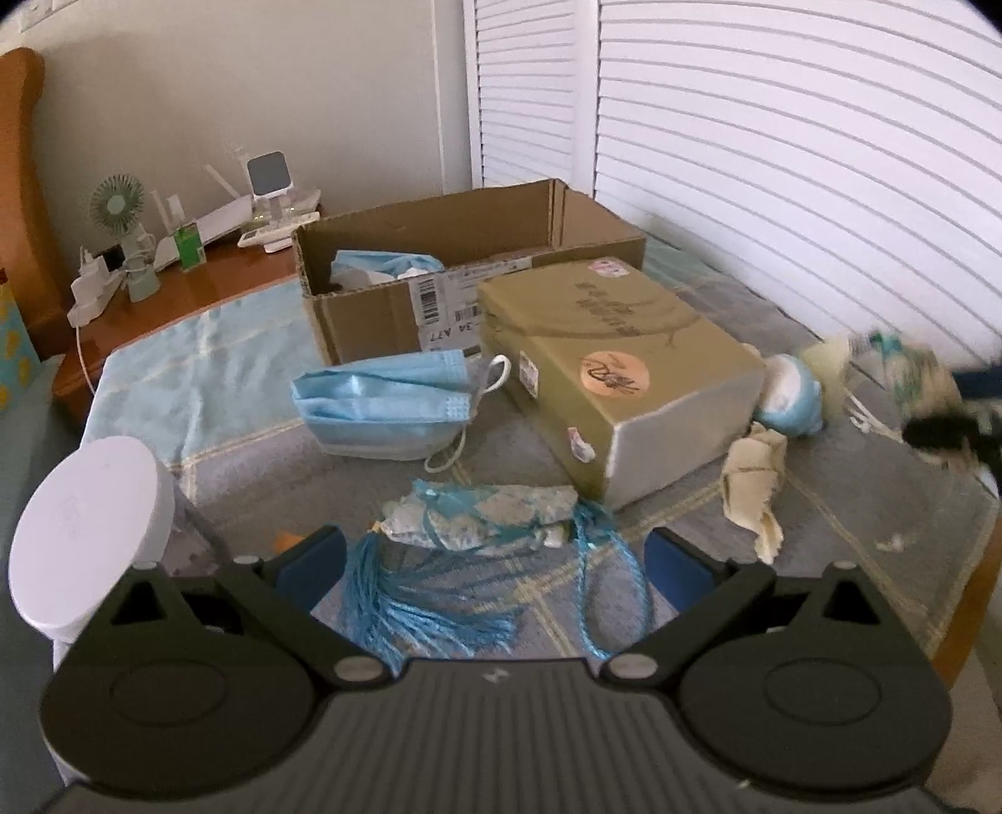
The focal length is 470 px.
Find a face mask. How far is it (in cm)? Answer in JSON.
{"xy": [387, 408], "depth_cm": 20.2}
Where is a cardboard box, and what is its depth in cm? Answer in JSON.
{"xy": [631, 386], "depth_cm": 18.0}
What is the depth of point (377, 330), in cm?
25.3
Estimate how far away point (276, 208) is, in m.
0.640
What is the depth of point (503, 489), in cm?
19.2
